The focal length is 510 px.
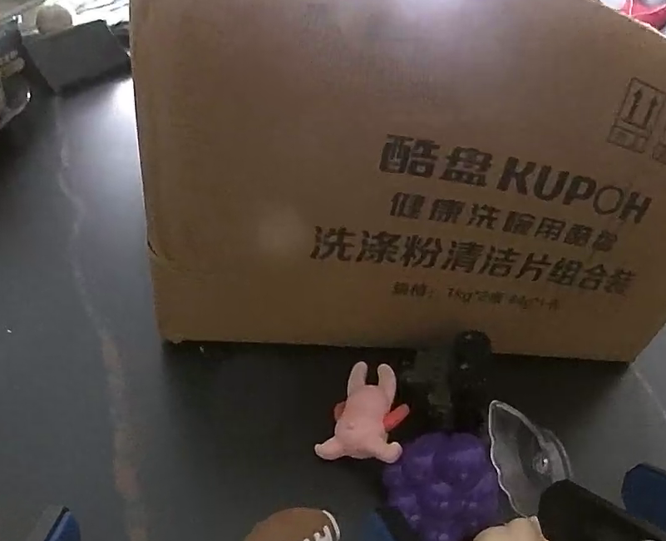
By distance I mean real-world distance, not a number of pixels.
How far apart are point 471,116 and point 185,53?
0.253 feet

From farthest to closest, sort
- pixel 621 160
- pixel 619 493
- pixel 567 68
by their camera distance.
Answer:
pixel 619 493 → pixel 621 160 → pixel 567 68

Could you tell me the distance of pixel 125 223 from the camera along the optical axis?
0.823ft

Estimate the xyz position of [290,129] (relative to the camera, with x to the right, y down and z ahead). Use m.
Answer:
(-0.010, -0.038, 0.136)

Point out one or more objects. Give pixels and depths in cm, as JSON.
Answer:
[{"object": "tall cardboard box", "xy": [396, 136], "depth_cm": 14.1}]

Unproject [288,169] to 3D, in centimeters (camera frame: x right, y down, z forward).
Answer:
(-1.2, -2.9, 14.5)

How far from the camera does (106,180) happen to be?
0.926 feet

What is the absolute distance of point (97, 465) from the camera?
148 millimetres

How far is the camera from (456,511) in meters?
0.139

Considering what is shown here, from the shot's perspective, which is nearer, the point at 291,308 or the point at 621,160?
the point at 621,160

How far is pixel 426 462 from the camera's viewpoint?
0.479ft

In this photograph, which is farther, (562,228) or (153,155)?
(562,228)

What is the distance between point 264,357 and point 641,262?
159 mm

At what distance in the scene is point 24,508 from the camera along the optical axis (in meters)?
0.129

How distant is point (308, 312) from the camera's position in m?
0.186

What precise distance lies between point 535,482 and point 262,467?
0.101 meters

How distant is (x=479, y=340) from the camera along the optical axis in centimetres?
18.3

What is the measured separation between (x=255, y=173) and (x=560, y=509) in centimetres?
12.9
